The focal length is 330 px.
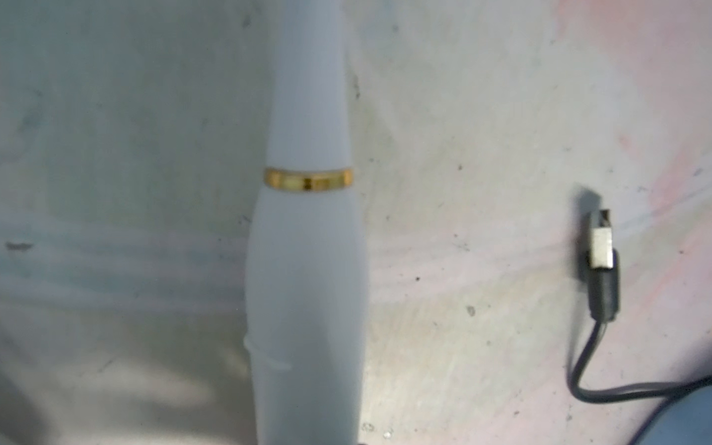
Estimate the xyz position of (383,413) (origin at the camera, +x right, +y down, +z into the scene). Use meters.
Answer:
(0.009, 0.058, 0.105)

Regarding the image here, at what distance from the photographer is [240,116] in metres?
0.066

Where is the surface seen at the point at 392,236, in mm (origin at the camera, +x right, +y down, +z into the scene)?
(9, 4, 87)

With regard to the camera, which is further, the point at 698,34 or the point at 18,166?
the point at 698,34

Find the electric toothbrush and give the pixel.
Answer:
(307, 277)

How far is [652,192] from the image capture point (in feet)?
0.385

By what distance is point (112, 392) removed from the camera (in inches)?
2.75

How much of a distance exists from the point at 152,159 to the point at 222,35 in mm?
25

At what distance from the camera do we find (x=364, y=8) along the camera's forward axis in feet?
0.230

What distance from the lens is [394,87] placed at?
0.252ft

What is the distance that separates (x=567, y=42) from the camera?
90mm

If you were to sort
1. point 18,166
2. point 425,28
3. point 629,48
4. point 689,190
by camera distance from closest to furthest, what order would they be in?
point 18,166
point 425,28
point 629,48
point 689,190

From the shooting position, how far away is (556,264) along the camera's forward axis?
0.368ft

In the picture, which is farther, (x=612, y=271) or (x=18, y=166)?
(x=612, y=271)

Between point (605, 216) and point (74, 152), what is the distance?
0.440 feet

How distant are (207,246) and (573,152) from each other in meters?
0.097

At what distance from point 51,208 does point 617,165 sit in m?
0.141

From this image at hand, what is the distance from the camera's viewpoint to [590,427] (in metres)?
0.152
